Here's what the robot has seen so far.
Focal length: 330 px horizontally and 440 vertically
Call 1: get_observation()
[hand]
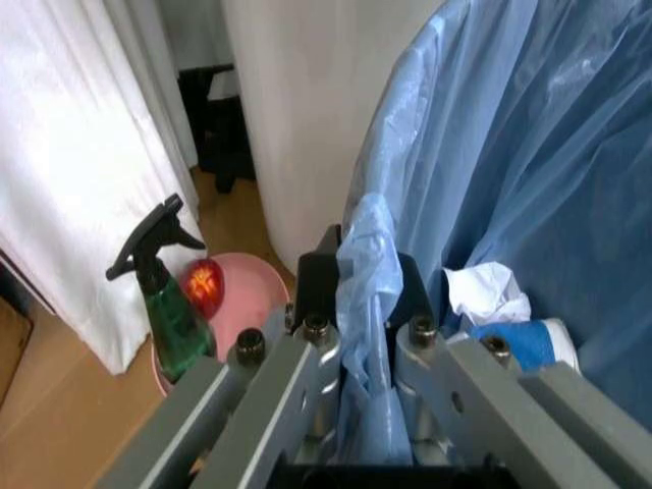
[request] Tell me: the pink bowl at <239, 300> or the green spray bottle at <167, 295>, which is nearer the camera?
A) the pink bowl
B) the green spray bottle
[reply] B) the green spray bottle
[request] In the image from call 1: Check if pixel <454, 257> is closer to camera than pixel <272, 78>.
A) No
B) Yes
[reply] B) Yes
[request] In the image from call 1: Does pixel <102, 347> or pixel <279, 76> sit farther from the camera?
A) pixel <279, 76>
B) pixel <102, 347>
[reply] B) pixel <102, 347>
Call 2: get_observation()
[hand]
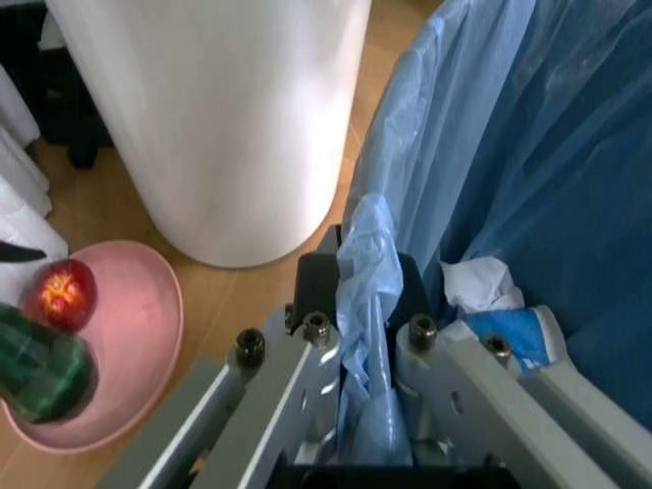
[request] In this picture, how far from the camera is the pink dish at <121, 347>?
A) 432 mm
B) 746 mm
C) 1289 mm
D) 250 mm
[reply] A) 432 mm
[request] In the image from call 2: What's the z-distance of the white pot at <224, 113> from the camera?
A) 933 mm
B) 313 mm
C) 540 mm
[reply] B) 313 mm
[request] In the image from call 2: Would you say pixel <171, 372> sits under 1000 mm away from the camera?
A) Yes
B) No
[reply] A) Yes
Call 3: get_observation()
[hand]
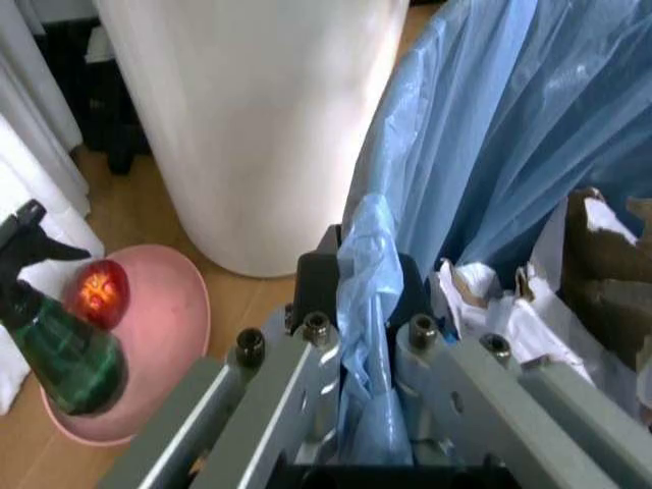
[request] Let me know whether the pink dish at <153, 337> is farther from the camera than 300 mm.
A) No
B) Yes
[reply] B) Yes
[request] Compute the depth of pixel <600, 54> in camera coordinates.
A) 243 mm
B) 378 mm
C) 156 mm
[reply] C) 156 mm
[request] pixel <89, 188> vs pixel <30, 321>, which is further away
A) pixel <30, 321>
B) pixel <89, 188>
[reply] B) pixel <89, 188>
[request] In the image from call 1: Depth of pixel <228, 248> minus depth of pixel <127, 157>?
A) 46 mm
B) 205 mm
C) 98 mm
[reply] B) 205 mm
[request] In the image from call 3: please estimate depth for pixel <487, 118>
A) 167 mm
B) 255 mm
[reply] A) 167 mm
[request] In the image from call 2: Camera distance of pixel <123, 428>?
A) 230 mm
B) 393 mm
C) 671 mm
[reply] B) 393 mm
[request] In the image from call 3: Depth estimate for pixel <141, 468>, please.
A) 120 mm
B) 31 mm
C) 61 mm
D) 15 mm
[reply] C) 61 mm
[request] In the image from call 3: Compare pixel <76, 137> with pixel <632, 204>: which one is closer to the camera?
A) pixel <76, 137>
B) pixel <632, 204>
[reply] B) pixel <632, 204>
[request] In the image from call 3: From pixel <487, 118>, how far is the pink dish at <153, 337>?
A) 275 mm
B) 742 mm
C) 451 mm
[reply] C) 451 mm
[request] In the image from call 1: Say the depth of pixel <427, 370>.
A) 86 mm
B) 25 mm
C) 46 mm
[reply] A) 86 mm
